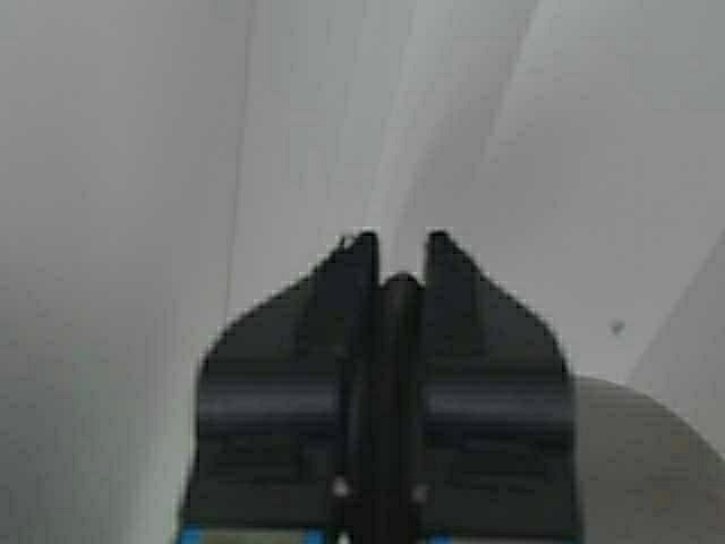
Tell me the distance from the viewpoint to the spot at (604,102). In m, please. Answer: The depth is 0.359 m.
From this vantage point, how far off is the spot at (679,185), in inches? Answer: The camera is 15.1 in from the spot at (679,185).
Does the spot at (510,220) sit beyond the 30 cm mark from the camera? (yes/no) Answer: yes
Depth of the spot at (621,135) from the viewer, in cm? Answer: It's about 37.0 cm away.
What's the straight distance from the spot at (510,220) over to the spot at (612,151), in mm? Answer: ~72 mm
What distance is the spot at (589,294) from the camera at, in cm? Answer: 44.7 cm from the camera.
